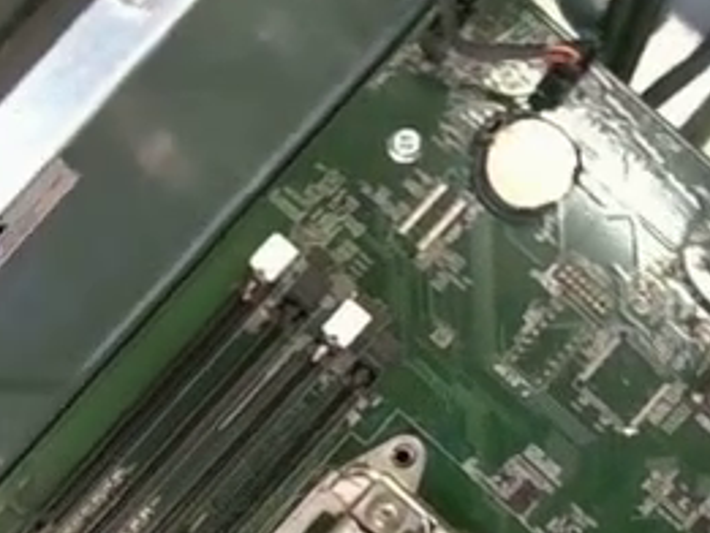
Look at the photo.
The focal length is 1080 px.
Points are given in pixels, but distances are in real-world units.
how far away is pixel (x=629, y=246) from pixel (x=131, y=439)
Answer:
around 11.9 cm
What is the distance between the camera and pixel (x=640, y=439)?
Answer:
around 24.2 cm
Where in the image do you see the round silver coin battery, and how far from the camera (in cm)? It may not be in the frame, in which case answer unknown.
Answer:
(x=526, y=164), 24.3 cm
How far is the green motherboard located at (x=656, y=398) from pixel (x=447, y=384)? It may not be in the frame, in which case answer unknown.
Answer:
around 4.7 cm
